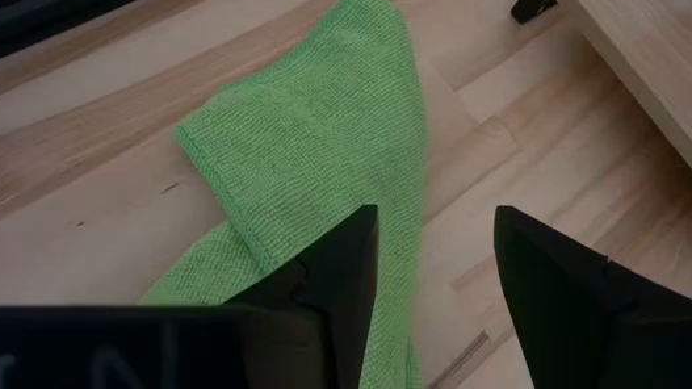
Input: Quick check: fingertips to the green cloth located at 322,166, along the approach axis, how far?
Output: ~73 millimeters.
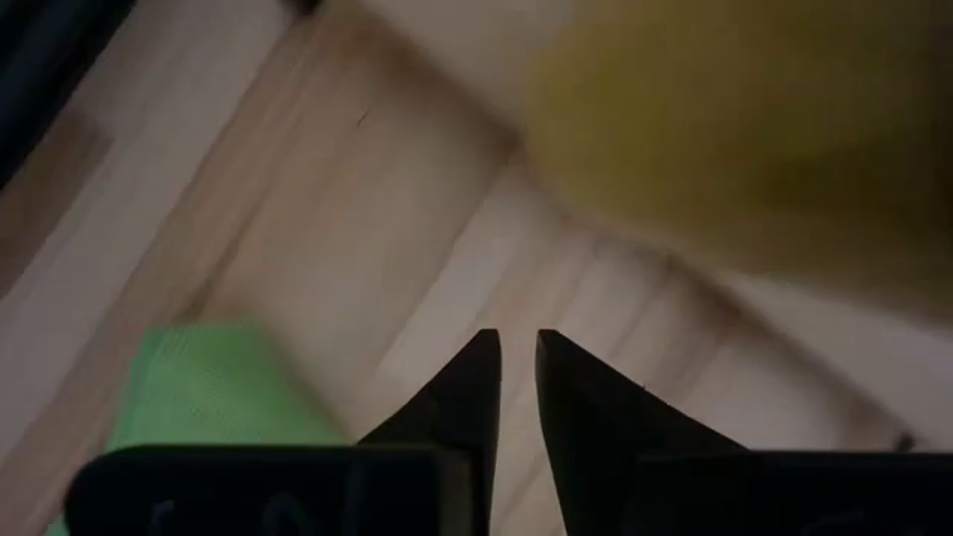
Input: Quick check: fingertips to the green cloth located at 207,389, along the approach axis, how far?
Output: ~31 millimeters.
